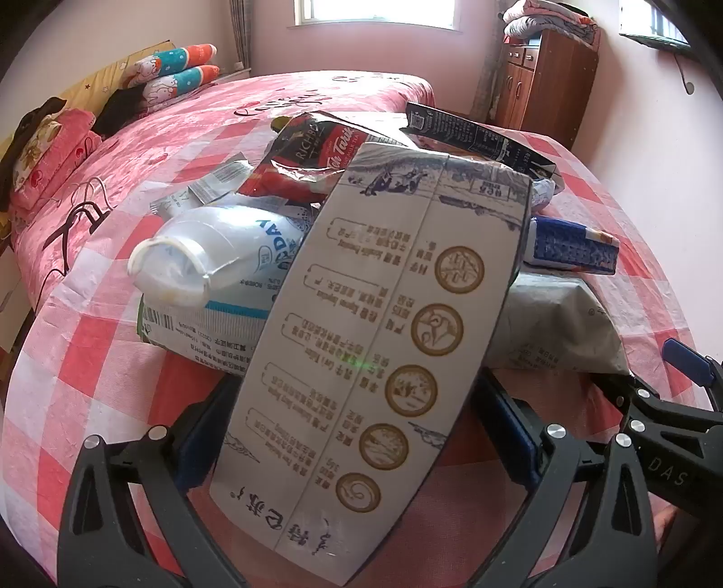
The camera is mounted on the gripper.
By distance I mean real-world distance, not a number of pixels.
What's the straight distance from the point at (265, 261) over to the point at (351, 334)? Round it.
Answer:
About 4 centimetres
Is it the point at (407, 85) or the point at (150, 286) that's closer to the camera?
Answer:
The point at (150, 286)
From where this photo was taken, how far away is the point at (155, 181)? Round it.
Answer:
About 23 centimetres
